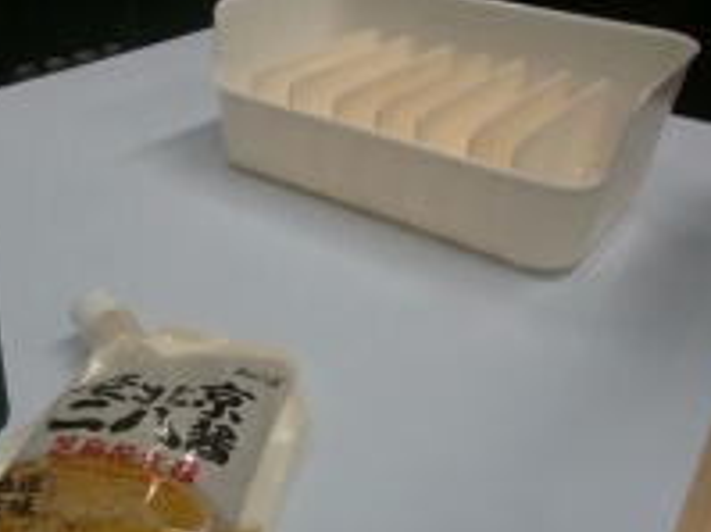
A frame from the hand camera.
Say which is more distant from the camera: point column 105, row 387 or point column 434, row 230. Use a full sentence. Between point column 105, row 387 and point column 434, row 230, the one lying at greater depth is point column 434, row 230.
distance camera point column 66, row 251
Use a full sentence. Relative to the camera, point column 66, row 251 sits at a depth of 0.360m.
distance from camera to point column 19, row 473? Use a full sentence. The z-distance from the camera to point column 19, row 473 is 0.220m.
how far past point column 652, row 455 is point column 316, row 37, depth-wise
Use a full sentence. The camera's distance to point column 316, row 37 is greater than its distance to point column 652, row 455 by 0.223m.
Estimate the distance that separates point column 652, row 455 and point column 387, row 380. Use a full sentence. The distance of point column 652, row 455 from point column 387, row 380 is about 0.095m.
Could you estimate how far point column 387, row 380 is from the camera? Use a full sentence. Relative to the camera, point column 387, row 380 sits at a depth of 0.299m.
